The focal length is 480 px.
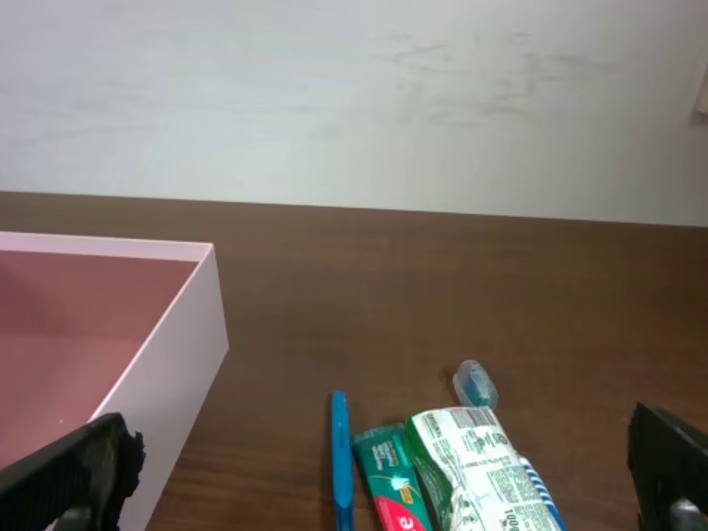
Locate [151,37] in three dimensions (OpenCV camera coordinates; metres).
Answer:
(-0.231, -0.260, 0.544)

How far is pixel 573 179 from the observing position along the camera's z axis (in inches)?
22.83

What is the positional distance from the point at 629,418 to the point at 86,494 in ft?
1.116

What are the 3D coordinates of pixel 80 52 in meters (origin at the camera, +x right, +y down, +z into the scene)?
(-0.320, -0.250, 0.560)

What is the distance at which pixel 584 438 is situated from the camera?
0.305 meters

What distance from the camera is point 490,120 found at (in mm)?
554

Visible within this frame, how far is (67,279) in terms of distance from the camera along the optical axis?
35.5 cm

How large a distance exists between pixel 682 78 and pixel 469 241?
0.287 m

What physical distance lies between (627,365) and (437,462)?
206 mm

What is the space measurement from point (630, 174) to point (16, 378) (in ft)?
2.125

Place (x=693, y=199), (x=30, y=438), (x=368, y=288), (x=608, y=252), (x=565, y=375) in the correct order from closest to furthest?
(x=30, y=438)
(x=565, y=375)
(x=368, y=288)
(x=608, y=252)
(x=693, y=199)

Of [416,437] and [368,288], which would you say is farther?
[368,288]

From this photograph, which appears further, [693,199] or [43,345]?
[693,199]

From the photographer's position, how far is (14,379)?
1.130 feet

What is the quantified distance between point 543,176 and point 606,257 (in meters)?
0.126

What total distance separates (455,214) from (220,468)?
0.432 metres

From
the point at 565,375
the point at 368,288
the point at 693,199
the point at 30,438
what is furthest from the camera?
the point at 693,199

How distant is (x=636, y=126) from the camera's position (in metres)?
0.540

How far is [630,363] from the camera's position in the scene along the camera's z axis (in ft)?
1.211

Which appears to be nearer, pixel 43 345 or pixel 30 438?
pixel 30 438

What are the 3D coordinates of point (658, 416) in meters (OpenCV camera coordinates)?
(0.054, 0.027, 0.084)

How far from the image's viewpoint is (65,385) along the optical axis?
34.1cm

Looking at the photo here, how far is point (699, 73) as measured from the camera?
0.505 metres
